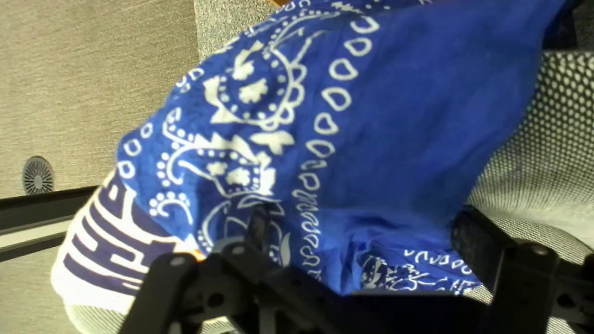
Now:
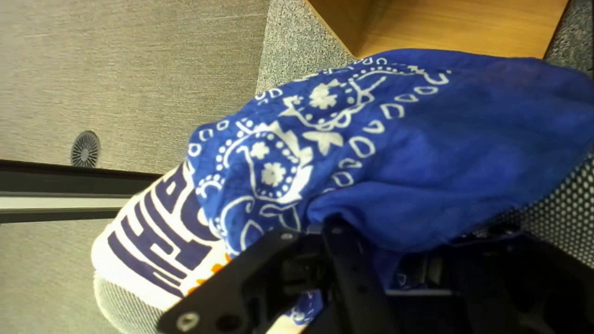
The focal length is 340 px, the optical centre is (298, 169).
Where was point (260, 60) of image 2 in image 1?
[196, 40]
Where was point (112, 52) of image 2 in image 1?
[35, 66]
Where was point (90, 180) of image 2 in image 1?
[46, 204]
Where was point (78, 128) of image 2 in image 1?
[23, 156]
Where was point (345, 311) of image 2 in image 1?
on the gripper
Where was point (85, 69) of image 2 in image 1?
[11, 92]
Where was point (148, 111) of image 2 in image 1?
[93, 120]
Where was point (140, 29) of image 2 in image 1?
[59, 35]
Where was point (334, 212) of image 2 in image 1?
moved
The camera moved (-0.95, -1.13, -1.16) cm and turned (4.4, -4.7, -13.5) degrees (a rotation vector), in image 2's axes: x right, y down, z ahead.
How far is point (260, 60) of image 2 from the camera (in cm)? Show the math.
In image 1: (196, 40)
Lens distortion: small
With the camera's turn undone = (196, 40) rotated by (-4.4, 4.7, 13.5) degrees = (256, 55)
Shift in y = 55 - 60 = -5 px, too small to triangulate
Estimated depth ≈ 123.3 cm
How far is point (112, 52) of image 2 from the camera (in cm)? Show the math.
In image 1: (35, 66)
Lens distortion: small
With the camera's turn undone = (35, 66) rotated by (-4.4, 4.7, 13.5) degrees = (108, 48)
Shift in x = 108 - 112 = -4 px, too small to triangulate
Estimated depth ≈ 162.4 cm
